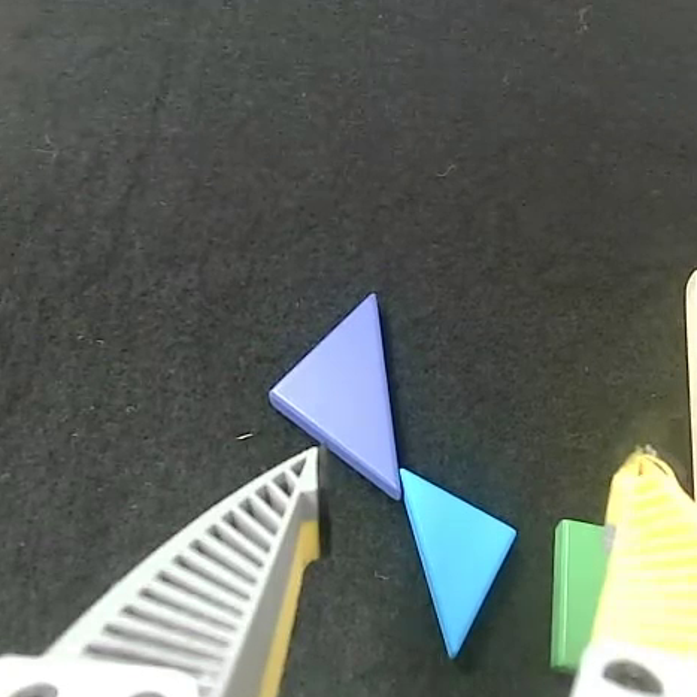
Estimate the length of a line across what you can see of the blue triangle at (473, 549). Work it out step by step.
Real size ≈ 2.5 cm
Edges: (421, 565), (516, 537)
Size in the image = √((516 - 421)² + (565 - 537)²) = 99 px
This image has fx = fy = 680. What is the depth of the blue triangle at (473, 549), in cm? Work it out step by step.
Distance from the camera = focal length × real size / size in the image = 680 × 2.5 / 99 = 17.2 cm
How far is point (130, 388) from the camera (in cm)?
20.5
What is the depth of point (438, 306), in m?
0.22
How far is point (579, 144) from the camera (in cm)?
25.2
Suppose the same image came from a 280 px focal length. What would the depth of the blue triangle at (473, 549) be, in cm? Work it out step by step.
Distance from the camera = focal length × real size / size in the image = 280 × 2.5 / 99 = 7.1 cm
